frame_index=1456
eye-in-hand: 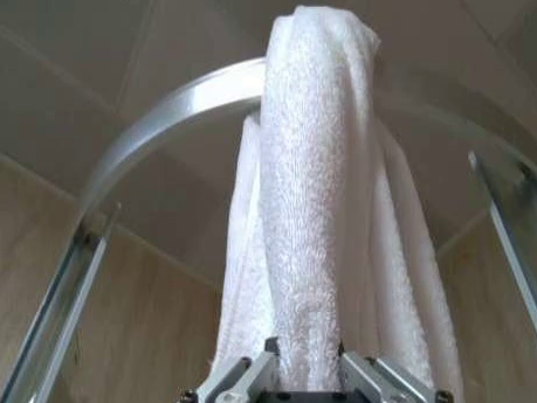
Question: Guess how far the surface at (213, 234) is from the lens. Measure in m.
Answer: 0.986 m

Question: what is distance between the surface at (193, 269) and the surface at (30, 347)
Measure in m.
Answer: 0.571 m

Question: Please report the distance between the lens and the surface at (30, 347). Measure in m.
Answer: 0.484 m

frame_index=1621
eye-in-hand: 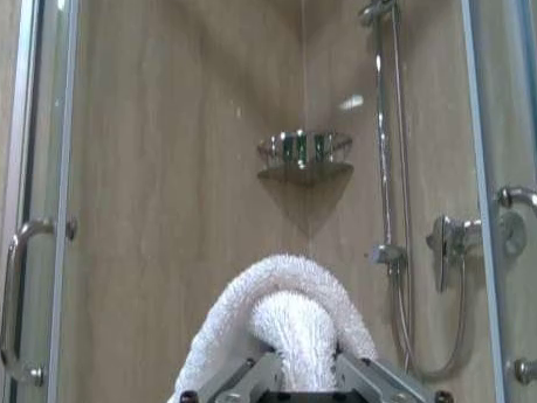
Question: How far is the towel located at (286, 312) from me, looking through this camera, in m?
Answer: 0.187 m

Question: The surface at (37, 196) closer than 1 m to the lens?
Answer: Yes

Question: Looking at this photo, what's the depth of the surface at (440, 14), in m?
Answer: 1.007 m

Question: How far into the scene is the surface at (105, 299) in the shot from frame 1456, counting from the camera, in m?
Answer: 0.891 m

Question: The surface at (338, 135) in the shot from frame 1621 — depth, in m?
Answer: 1.241 m

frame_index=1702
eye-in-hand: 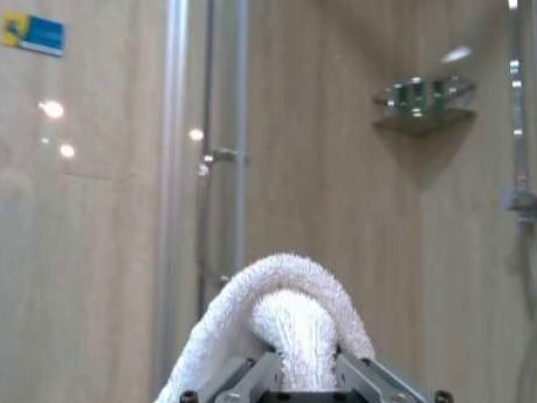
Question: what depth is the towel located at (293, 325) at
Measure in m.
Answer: 0.180 m

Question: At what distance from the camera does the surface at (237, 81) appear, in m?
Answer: 0.601 m

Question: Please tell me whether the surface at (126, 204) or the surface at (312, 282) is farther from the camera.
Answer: The surface at (126, 204)

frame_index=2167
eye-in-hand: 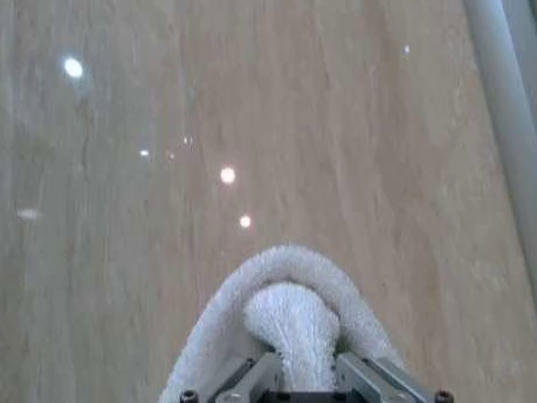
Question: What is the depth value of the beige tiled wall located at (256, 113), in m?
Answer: 0.336 m

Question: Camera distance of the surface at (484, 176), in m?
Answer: 0.305 m

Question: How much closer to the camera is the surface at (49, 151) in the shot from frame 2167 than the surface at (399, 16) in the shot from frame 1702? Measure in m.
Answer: 1.027 m

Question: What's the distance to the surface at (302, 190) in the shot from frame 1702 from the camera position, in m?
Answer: 1.142 m

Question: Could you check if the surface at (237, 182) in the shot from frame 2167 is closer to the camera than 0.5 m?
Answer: Yes

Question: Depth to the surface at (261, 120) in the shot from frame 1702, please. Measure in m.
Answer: 1.104 m

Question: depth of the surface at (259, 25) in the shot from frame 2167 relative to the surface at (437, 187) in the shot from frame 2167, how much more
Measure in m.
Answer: 0.051 m

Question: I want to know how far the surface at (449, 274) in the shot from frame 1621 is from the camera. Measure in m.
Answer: 0.911 m

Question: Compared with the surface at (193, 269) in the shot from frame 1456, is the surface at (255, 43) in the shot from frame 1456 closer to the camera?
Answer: Yes

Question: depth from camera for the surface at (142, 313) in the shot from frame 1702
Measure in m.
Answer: 0.921 m

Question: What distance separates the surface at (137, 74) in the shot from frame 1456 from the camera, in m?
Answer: 0.808 m

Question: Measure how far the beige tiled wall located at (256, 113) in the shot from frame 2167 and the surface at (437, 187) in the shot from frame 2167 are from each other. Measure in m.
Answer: 0.158 m

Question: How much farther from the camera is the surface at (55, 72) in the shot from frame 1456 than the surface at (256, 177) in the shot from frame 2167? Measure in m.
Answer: 0.483 m

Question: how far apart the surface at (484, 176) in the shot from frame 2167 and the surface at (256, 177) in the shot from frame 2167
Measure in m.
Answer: 0.187 m

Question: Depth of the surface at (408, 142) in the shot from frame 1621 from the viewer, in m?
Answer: 1.056 m

